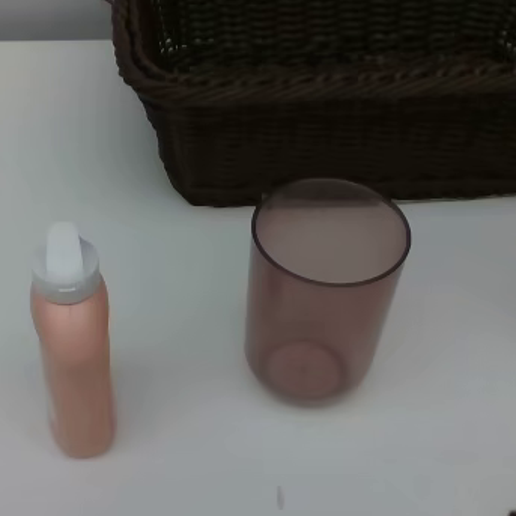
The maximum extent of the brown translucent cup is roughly 10.7 cm.
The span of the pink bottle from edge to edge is 2.9 cm.
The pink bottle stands 11.5 cm high.
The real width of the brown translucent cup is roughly 6.3 cm.
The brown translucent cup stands 10.0 cm high.
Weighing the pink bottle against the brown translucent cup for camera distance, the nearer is the pink bottle.
